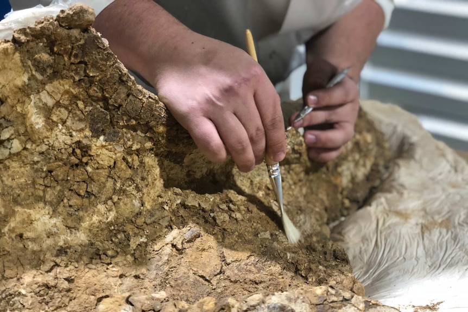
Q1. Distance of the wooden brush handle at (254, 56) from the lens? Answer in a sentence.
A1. The depth is 64.1 centimetres.

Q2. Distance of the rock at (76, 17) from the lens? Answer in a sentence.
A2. The depth is 55.9 centimetres.

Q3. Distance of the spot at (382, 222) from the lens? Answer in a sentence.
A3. The depth is 75.6 centimetres.

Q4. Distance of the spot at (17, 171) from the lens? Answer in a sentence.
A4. The depth is 57.2 centimetres.

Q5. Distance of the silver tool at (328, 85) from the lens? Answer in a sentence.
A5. The depth is 77.2 centimetres.

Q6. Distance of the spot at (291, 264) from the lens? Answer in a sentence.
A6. The depth is 62.3 centimetres.

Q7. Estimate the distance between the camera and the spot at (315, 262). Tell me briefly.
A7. 63.2 centimetres, roughly.

